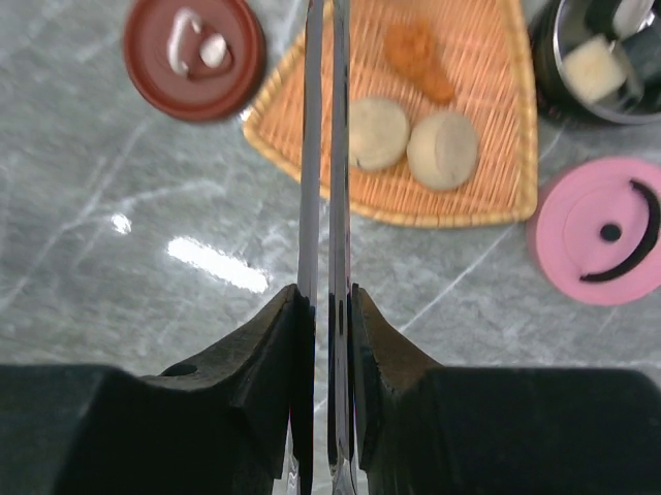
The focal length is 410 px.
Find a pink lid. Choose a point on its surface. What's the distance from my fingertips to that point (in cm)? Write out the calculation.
Where the fingertips would meet: at (323, 295), depth ≈ 14.9 cm
Pink lid: at (593, 227), depth ≈ 33.1 cm
Ahead = object depth - fingertip depth = 33.1 - 14.9 = 18.2 cm
Right of the fingertips ≈ 21.5 cm
Down from the fingertips ≈ -3.3 cm
Total distance = √(ahead² + right² + down²) = √(18.2² + 21.5² + (-3.3)²) = 28.4 cm
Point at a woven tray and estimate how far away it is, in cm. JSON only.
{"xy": [482, 38], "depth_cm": 30.7}
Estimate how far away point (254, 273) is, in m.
0.368
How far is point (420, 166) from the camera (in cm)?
29.5
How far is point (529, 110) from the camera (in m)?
0.302
